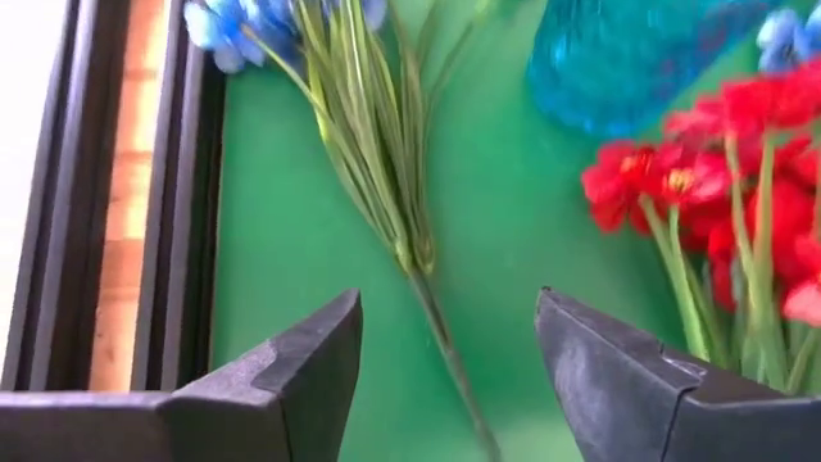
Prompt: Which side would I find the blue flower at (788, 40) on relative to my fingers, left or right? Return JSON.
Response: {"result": "right"}

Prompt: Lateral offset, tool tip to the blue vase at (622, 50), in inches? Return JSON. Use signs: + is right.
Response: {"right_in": 2.2}

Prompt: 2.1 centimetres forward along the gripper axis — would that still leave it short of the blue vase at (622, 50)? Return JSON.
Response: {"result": true}

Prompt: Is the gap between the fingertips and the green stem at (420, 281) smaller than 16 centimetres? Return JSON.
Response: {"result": true}

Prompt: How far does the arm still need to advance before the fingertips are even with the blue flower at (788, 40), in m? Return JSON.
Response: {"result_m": 0.094}

